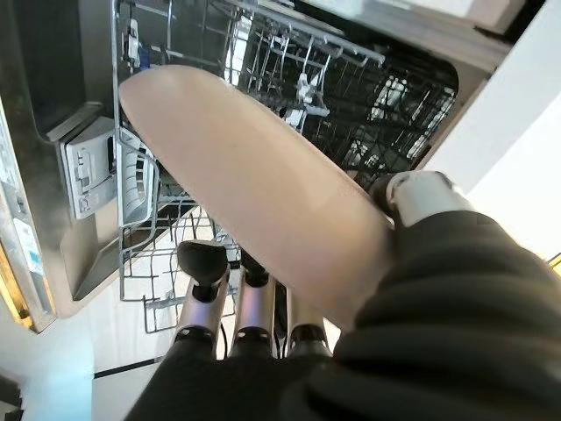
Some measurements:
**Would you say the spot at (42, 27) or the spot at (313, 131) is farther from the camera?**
the spot at (313, 131)

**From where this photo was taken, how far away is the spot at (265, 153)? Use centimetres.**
about 8.2 cm

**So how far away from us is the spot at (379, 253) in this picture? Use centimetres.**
about 8.0 cm

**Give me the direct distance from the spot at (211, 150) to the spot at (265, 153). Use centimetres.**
about 1.6 cm

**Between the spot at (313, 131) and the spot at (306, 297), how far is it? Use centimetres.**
about 40.3 cm

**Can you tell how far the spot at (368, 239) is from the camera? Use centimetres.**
about 8.1 cm

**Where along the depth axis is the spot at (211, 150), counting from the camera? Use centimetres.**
about 8.1 cm

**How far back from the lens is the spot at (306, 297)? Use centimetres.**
about 8.0 cm

